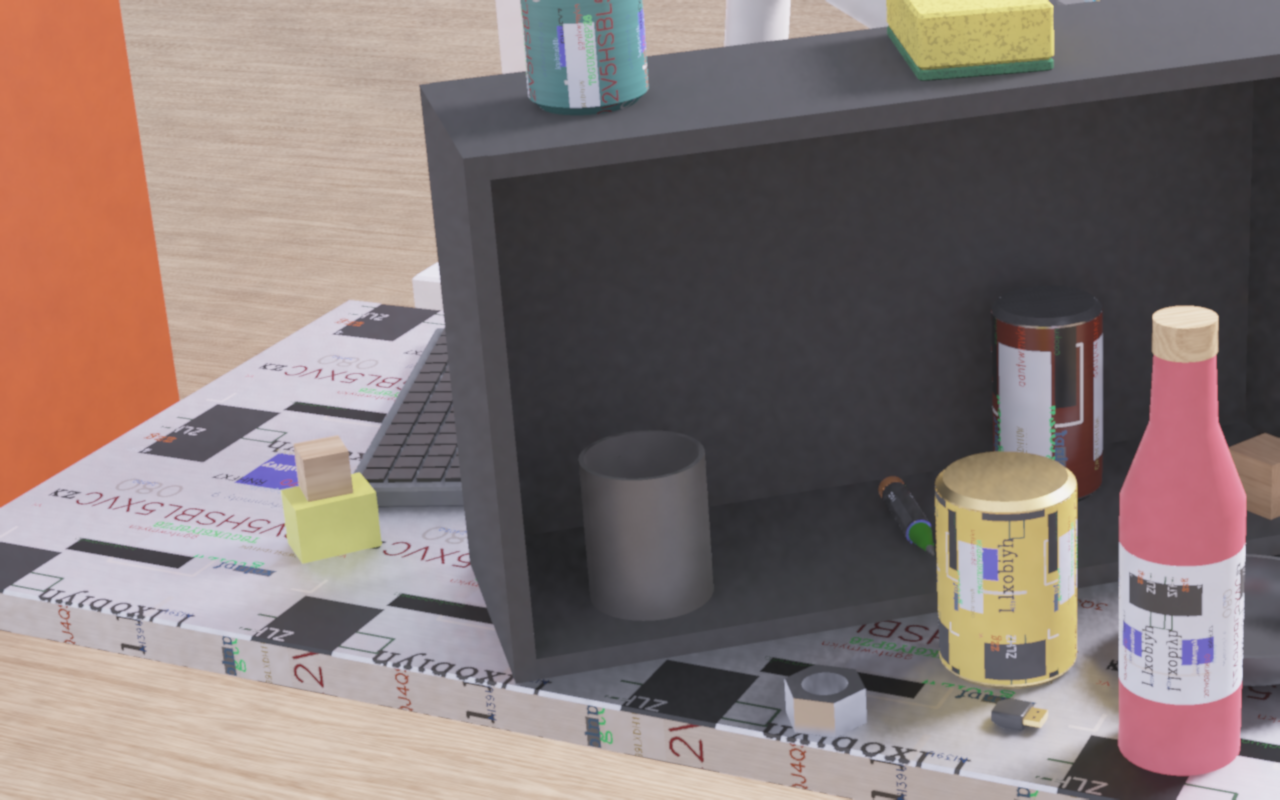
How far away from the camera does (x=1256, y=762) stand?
1.204m

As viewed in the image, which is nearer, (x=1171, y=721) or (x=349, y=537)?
(x=1171, y=721)

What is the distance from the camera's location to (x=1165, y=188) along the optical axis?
1497 millimetres

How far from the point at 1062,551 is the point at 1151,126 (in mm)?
339

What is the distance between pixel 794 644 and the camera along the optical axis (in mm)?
1354

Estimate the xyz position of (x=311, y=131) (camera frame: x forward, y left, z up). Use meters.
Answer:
(4.828, 0.656, 0.537)

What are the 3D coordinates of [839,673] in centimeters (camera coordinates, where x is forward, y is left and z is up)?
(127.7, -10.5, -14.5)

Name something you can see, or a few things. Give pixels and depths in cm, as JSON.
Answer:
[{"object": "bottle", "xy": [1181, 565], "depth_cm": 115.5}, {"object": "block", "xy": [331, 522], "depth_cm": 149.6}]

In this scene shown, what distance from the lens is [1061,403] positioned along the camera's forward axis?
4.726ft

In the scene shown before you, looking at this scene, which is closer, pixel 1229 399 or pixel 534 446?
pixel 534 446

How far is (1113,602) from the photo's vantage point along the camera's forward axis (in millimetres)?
1374

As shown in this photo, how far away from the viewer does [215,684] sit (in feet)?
8.763

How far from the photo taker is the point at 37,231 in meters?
2.870

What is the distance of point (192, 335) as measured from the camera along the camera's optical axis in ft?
12.292

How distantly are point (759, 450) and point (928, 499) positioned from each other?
0.356ft

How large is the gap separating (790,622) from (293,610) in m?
0.301

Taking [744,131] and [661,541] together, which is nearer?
[744,131]

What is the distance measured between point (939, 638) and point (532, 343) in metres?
0.306
